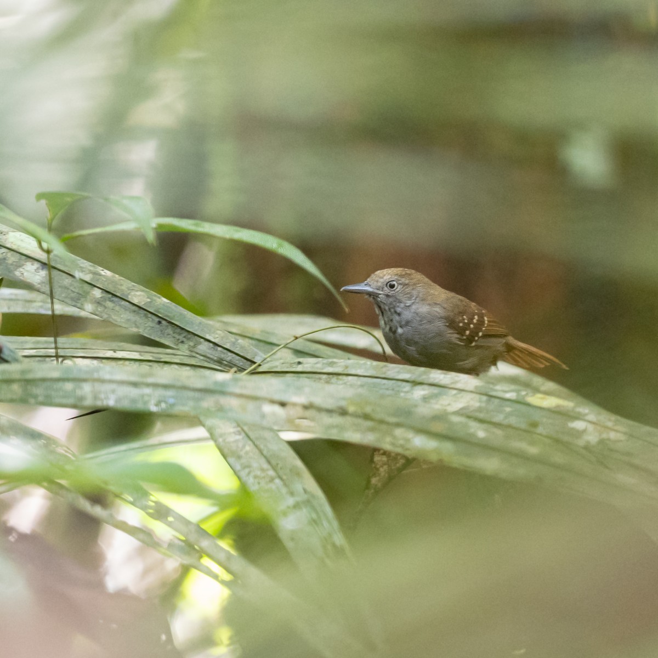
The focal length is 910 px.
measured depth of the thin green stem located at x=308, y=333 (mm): 509
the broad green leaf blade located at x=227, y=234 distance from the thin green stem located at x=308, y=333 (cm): 7.1
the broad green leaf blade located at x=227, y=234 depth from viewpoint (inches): 19.8
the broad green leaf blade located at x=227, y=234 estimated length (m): 0.155
